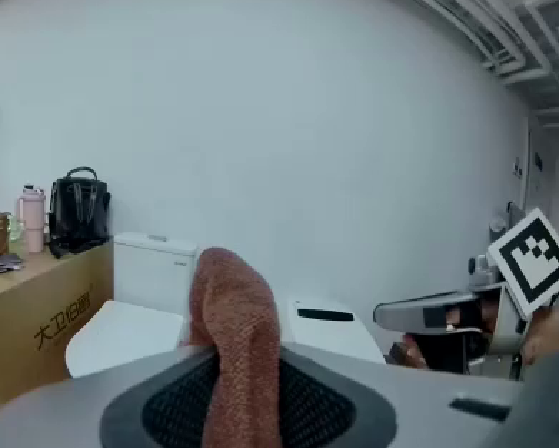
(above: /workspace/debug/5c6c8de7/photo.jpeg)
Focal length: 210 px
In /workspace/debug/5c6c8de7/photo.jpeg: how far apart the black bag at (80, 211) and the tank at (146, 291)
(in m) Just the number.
0.445

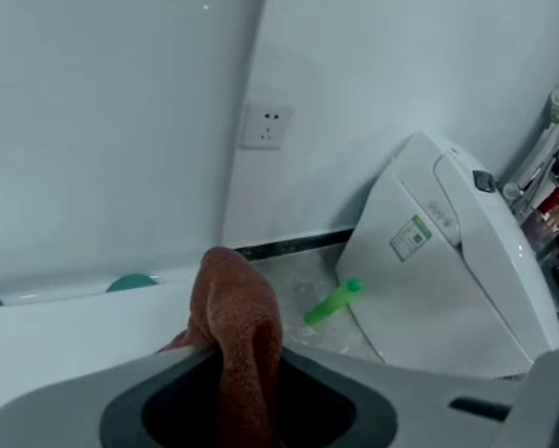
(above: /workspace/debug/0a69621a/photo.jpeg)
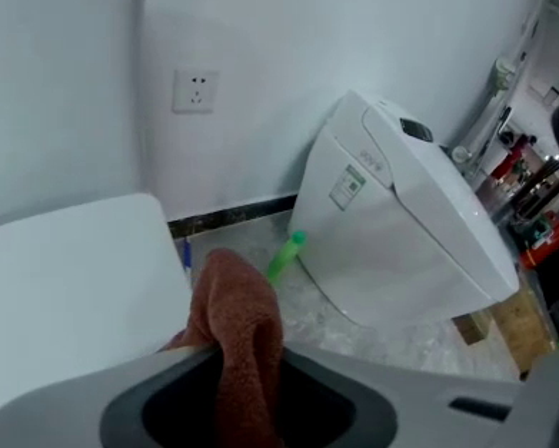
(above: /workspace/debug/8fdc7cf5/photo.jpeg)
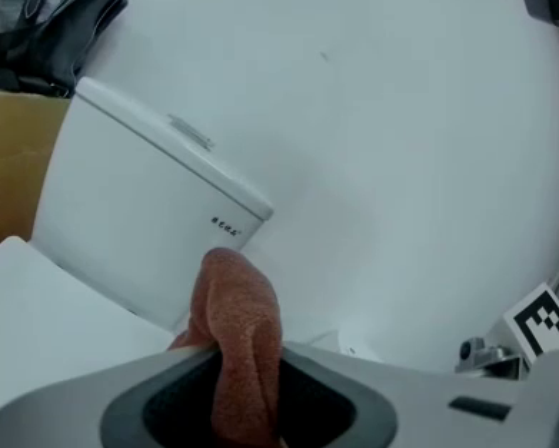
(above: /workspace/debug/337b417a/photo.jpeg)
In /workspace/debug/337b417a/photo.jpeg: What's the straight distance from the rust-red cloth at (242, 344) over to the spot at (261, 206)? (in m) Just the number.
0.246

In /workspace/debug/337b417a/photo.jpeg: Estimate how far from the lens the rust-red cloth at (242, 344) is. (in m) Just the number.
0.082

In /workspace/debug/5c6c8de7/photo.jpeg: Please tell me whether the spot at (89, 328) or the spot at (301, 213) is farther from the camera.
spot at (301, 213)

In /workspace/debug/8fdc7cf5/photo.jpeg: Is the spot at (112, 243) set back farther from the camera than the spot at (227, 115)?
no

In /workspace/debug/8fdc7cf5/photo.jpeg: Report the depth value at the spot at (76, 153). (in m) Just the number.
0.134

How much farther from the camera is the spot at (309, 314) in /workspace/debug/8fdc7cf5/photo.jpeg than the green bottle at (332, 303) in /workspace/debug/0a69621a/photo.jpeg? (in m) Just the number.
0.129

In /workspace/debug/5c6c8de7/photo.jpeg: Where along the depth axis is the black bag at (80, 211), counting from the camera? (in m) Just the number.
0.668

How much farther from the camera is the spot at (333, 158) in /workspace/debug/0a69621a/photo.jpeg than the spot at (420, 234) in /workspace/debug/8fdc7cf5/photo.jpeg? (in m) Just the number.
0.073

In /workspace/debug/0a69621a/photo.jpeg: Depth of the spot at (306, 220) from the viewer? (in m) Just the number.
0.655

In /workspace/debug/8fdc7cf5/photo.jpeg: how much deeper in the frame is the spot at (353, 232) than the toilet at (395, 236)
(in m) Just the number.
0.080

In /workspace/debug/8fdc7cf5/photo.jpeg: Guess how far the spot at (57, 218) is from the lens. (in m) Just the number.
0.121

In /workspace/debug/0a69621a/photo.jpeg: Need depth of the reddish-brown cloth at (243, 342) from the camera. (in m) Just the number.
0.083

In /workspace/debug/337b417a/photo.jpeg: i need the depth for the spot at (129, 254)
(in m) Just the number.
0.296

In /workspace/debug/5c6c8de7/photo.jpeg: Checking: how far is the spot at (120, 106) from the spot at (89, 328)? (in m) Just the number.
1.026

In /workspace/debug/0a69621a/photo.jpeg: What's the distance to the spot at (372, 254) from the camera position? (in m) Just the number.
0.588

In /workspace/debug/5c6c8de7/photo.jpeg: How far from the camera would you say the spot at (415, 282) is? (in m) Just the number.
1.281

